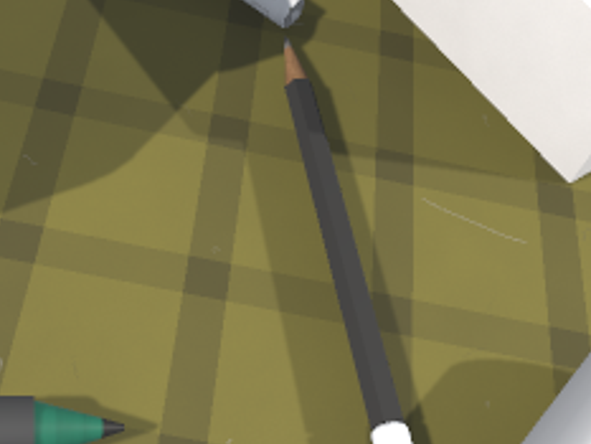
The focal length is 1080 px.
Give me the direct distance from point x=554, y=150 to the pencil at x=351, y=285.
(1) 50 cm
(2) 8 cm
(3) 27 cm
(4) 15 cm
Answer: 2
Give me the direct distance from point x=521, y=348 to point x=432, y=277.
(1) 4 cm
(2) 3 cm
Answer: 2
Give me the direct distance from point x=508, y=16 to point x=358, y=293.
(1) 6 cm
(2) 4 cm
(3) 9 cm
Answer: 3
